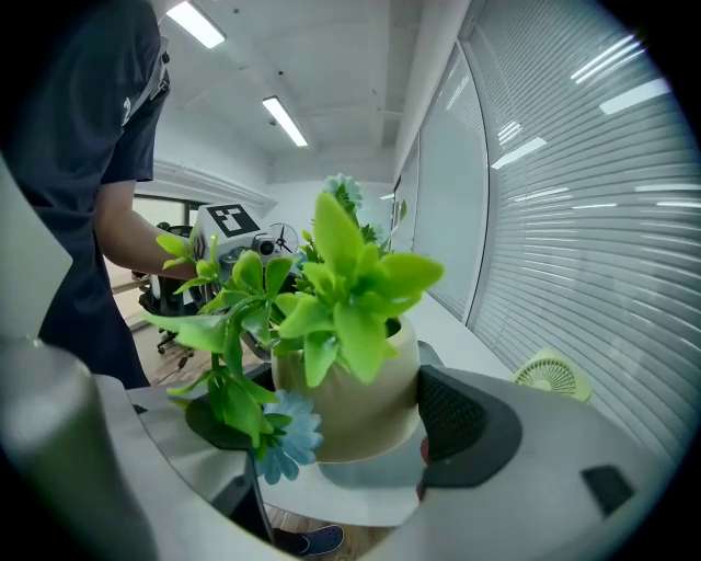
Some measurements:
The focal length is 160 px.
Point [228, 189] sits 7 ft from the camera.
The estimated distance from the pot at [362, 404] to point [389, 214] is 11 ft.
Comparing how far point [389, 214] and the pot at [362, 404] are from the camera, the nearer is the pot at [362, 404].
